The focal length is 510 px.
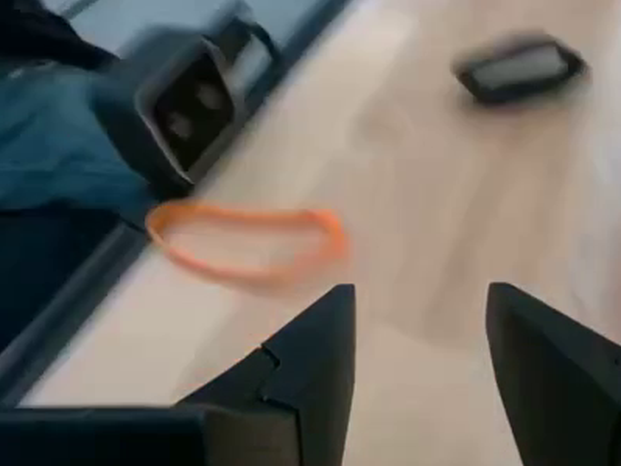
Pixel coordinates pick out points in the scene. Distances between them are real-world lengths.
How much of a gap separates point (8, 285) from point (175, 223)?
0.40 metres

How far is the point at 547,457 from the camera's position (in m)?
0.07

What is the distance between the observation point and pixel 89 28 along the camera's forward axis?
6.058 feet

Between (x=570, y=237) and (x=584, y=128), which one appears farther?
(x=584, y=128)

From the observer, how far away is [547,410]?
74 millimetres

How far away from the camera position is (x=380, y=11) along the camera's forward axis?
0.905ft

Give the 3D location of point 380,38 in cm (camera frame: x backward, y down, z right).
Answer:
(-26.2, -10.3, 3.7)

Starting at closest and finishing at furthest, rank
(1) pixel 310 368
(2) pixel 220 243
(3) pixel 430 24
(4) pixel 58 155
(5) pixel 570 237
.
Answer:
(1) pixel 310 368 → (5) pixel 570 237 → (2) pixel 220 243 → (3) pixel 430 24 → (4) pixel 58 155

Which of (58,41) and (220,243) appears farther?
(58,41)

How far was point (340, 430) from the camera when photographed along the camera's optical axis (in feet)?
0.28

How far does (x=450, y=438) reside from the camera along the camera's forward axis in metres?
0.15

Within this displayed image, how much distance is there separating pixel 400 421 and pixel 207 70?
0.15 m

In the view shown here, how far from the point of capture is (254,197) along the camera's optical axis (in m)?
0.21

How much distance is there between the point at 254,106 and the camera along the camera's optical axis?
0.24 m

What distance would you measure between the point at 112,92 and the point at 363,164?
0.10 metres

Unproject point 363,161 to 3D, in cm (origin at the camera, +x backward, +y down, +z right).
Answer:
(-21.4, -3.1, 2.3)

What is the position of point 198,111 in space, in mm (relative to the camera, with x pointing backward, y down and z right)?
(-202, -48, -43)

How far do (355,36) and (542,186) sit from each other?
133 millimetres

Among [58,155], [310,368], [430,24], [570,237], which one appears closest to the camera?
[310,368]

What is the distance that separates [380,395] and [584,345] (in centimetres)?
9.4

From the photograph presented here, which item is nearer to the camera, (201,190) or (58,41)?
(201,190)

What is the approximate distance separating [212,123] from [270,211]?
4.3 centimetres

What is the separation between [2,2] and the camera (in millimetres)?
572
